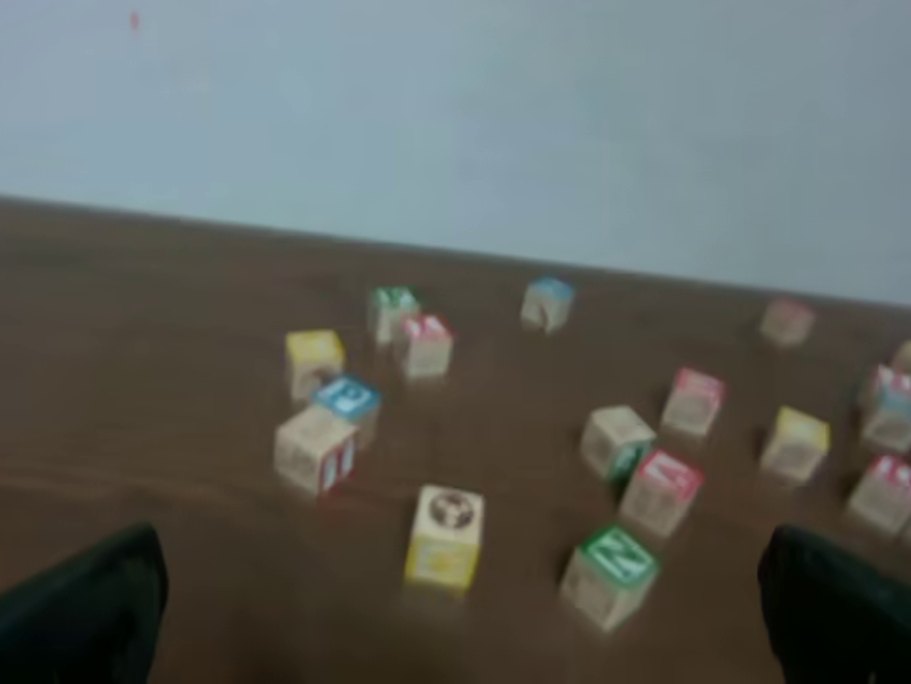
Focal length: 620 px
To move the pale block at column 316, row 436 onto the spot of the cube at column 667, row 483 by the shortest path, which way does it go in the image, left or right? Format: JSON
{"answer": "right"}
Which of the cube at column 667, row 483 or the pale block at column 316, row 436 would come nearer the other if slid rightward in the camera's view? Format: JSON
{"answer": "the pale block"}
